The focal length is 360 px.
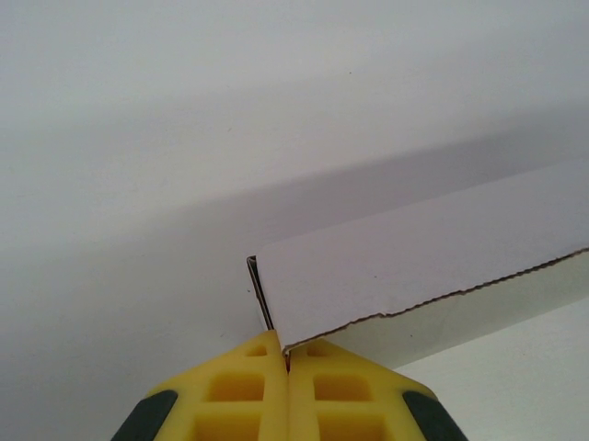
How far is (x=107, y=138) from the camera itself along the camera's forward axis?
21.3 cm

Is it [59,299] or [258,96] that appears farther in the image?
[258,96]

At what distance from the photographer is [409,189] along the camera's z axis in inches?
8.41

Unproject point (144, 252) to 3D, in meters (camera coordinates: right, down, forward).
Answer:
(-0.079, 0.017, 0.192)

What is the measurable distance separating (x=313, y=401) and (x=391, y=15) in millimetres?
275

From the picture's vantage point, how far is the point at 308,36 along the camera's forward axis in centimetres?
24.7

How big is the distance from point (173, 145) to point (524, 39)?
0.846ft

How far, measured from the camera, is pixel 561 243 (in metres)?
0.10

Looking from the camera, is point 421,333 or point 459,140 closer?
point 421,333

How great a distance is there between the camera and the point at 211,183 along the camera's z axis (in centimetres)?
20.7

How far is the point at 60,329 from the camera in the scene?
0.18 meters

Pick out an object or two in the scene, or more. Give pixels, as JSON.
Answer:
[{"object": "paper box", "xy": [414, 266]}]

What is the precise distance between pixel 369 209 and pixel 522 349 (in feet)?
0.36

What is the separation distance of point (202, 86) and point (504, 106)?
0.20m

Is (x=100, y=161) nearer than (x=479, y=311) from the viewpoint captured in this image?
No

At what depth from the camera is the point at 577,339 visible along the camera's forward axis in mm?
191

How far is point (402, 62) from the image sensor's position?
0.804ft

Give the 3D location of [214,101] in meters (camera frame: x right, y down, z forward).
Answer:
(-0.048, -0.075, 0.226)
